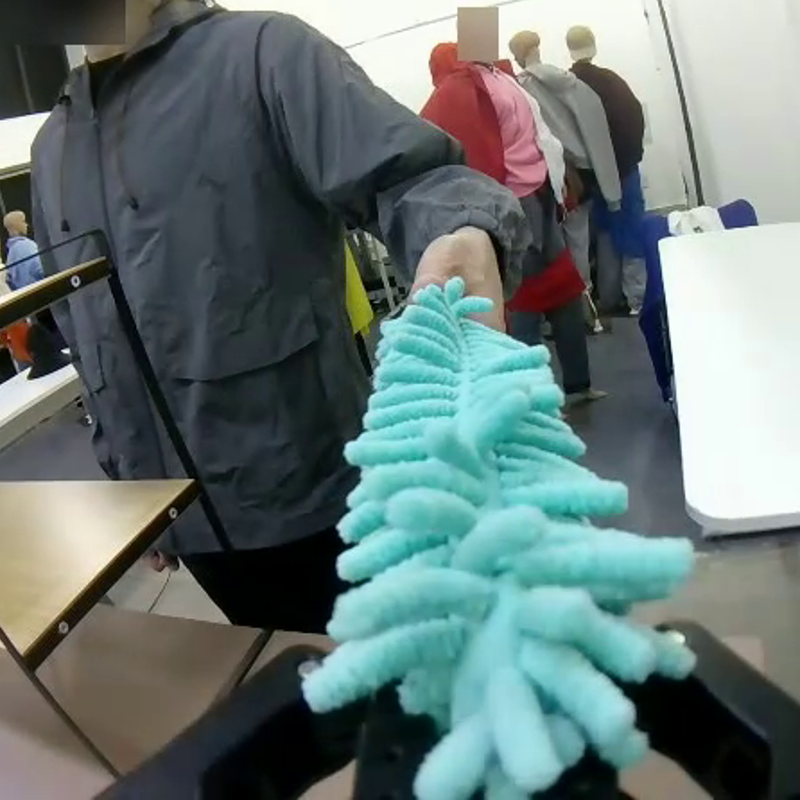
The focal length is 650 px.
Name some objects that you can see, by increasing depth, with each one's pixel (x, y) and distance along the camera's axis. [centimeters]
1. red jacket: [460, 104]; 218.8 cm
2. white cloth: [702, 219]; 225.7 cm
3. mannequin: [573, 112]; 292.6 cm
4. mannequin: [619, 266]; 354.6 cm

